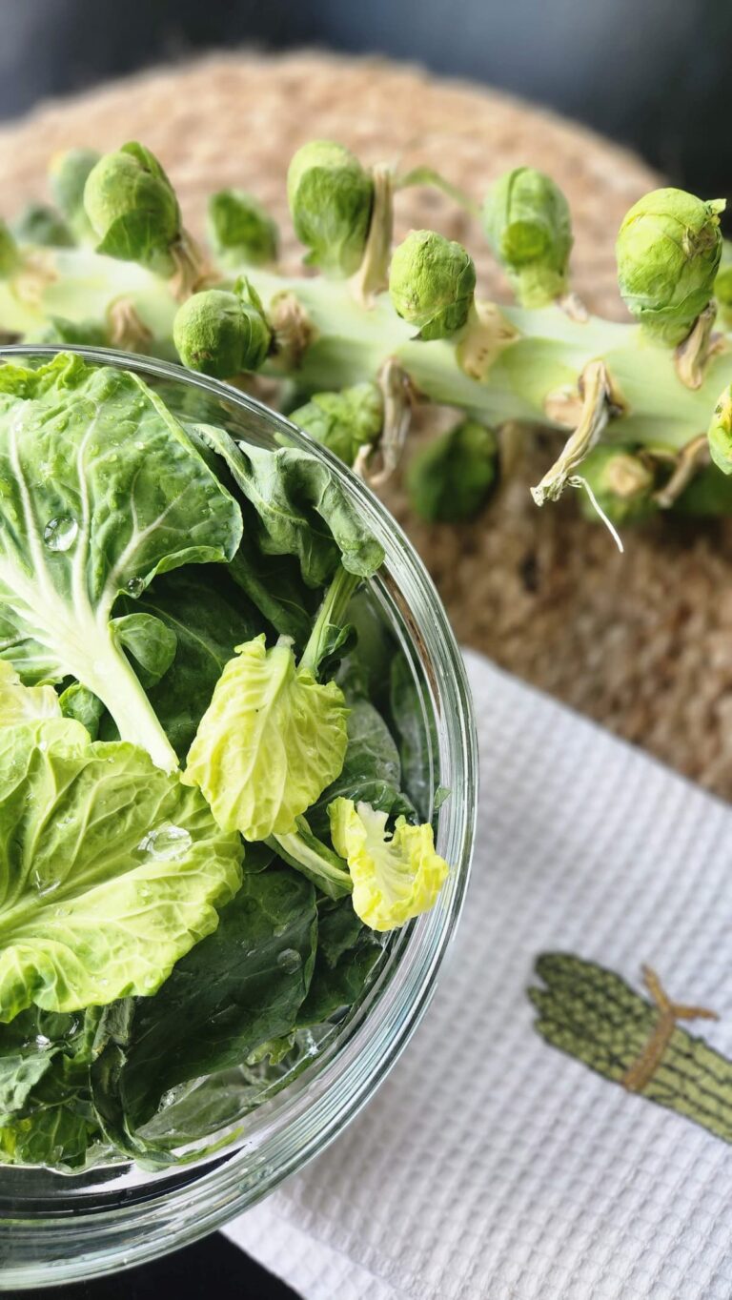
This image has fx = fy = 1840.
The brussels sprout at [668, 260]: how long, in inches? 1.4 inches
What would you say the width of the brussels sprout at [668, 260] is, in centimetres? 2.4 centimetres
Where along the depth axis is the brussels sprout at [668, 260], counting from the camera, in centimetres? 42.2 centimetres
